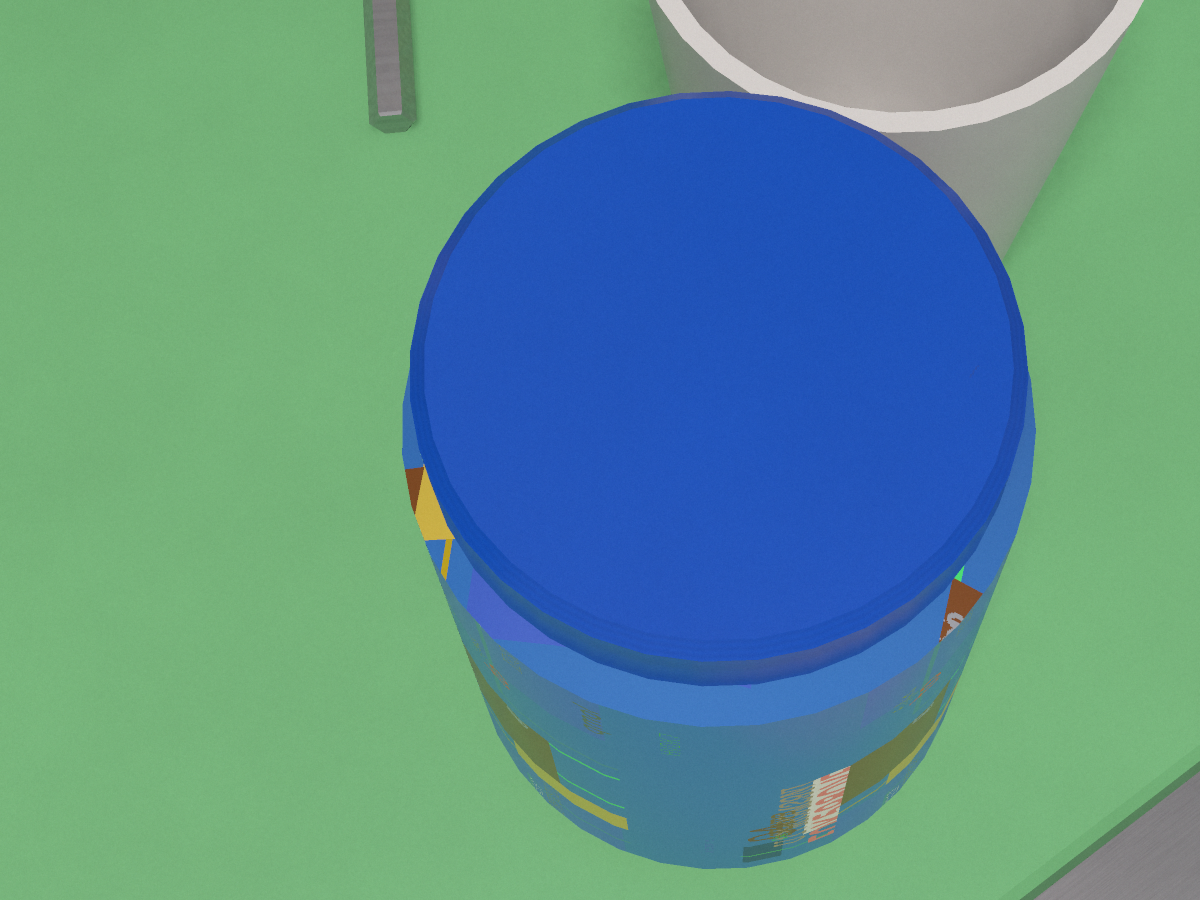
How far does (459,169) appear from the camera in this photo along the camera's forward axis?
42.0 centimetres

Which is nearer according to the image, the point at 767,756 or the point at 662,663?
the point at 662,663

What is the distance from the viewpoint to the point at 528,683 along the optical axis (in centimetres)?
29.0

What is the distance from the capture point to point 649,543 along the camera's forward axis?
0.867 feet

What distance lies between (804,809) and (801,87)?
137mm

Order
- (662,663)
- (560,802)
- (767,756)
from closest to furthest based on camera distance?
(662,663) < (767,756) < (560,802)

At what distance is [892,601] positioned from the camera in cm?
26.2

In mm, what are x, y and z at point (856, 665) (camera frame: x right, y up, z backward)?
(31, -26, -275)

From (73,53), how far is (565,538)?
8.32 inches

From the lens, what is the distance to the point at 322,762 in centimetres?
38.1

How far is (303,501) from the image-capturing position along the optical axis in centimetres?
39.8

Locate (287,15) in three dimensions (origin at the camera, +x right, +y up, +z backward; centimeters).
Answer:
(-6.0, 8.3, -43.3)

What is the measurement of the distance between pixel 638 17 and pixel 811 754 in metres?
0.180

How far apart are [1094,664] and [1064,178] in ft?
0.299

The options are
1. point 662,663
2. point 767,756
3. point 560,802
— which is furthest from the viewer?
point 560,802

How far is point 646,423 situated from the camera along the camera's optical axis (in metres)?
0.269

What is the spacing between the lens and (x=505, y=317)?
275 mm

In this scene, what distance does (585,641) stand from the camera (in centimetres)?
26.6

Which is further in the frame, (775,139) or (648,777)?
(648,777)

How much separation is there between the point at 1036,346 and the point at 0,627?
18.8 cm

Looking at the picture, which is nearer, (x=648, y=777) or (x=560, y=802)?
(x=648, y=777)

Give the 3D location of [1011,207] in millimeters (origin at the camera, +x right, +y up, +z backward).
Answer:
(62, 36, -341)
